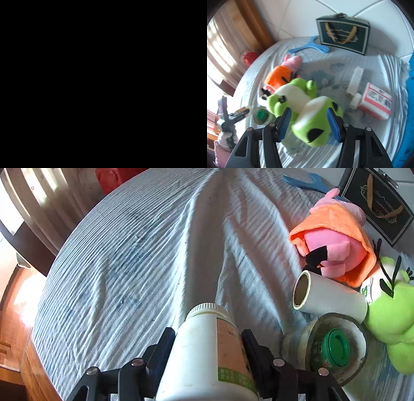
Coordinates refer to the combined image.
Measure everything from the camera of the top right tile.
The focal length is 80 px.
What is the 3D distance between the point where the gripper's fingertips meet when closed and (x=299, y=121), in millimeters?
48

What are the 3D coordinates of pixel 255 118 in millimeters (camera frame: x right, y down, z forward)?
(-218, 121, 251)

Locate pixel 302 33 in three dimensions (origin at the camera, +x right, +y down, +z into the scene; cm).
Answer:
(-5.5, -45.9, 55.0)

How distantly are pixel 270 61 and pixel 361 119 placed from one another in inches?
23.65

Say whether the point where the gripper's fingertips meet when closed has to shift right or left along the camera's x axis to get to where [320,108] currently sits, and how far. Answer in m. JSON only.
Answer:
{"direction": "right", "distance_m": 0.022}

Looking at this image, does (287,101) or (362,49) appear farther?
(362,49)

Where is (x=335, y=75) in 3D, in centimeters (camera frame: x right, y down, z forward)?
(10.7, -5.2, 31.0)

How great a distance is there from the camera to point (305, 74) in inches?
13.78

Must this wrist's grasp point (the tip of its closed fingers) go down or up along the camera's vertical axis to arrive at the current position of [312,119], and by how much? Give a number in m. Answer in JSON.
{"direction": "down", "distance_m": 0.024}

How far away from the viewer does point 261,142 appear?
0.231 metres

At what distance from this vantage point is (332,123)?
0.085 meters

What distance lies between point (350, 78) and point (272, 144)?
31.8 centimetres

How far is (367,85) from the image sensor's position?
20.6 cm

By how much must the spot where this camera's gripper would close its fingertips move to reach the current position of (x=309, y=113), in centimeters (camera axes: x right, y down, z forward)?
(0.0, 1.4, 2.6)

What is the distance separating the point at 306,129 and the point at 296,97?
87mm

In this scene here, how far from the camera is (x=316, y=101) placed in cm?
18.0

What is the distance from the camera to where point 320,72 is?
33.3 cm

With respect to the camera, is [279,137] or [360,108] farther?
[360,108]

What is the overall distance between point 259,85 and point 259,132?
1.321 ft

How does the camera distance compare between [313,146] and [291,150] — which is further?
[291,150]

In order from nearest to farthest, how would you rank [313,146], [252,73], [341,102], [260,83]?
[313,146]
[341,102]
[260,83]
[252,73]

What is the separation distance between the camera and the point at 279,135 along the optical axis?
6.6cm

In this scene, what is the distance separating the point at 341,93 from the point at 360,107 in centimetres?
8.7

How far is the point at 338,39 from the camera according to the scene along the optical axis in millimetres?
344

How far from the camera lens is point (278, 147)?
214mm

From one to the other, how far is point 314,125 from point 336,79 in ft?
0.701

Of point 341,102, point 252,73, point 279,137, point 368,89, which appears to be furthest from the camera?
point 252,73
